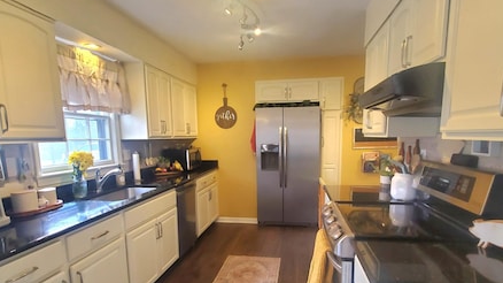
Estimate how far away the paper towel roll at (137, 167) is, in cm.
312.9
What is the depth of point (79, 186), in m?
2.287
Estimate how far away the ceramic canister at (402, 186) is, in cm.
203.9
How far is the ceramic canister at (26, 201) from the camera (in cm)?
179.4
